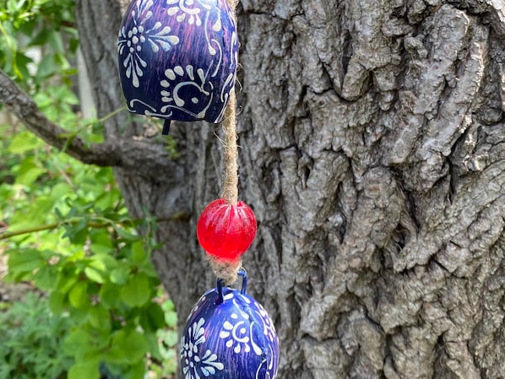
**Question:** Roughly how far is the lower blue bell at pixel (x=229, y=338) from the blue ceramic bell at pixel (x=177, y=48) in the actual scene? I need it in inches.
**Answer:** Somewhere around 5.1 in.

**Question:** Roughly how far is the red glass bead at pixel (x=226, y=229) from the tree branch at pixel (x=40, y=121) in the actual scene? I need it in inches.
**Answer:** Somewhere around 6.9 in.

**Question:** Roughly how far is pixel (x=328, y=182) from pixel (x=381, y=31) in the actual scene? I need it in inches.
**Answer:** Somewhere around 3.3 in.

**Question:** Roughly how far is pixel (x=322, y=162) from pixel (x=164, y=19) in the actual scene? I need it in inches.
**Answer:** Somewhere around 5.1 in.

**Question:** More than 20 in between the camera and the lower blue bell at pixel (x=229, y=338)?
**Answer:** No

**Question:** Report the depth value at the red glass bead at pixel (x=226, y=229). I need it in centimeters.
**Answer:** Roughly 34.3 cm from the viewpoint.

